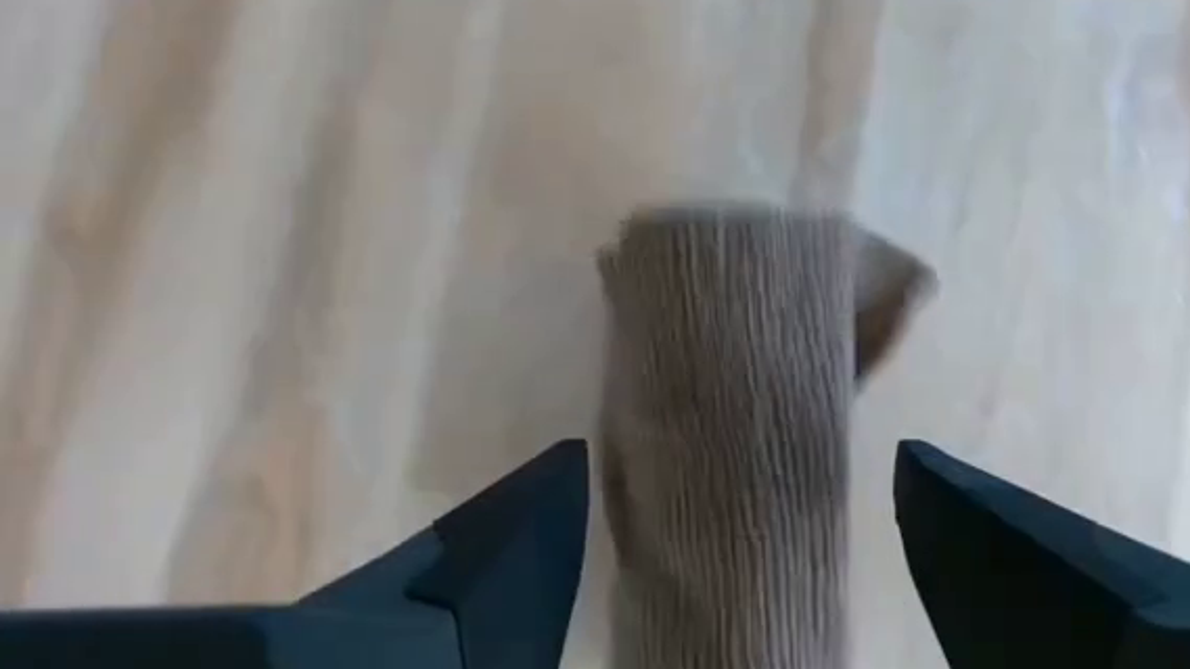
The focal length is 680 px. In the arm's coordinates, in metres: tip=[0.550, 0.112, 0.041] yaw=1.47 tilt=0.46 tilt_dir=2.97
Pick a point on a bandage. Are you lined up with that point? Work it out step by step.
Bandage: at (733, 433)
Spot straight below the gripper: (748, 466)
Offset right in the picture ≈ -0.003 m
Offset up in the picture ≈ 0.006 m
Picture right, in the arm's axes = (cos(yaw), sin(yaw)) = (cos(1.47), sin(1.47)) = (0.101, 0.995)
Picture up, in the arm's axes = (-sin(yaw), cos(yaw)) = (-0.995, 0.101)
Move = offset right × picture right + offset up × picture up = -0.003 × (0.101, 0.995) + 0.006 × (-0.995, 0.101) = (-0.006, -0.002) m
New position = tip + move = (0.550, 0.112) + (-0.006, -0.002) = (0.544, 0.110) m
Distance to move = √((-0.006)² + (-0.002)²) = 0.006 m
Lined up (within 0.02 m)? 0.006 < 0.02, so yes
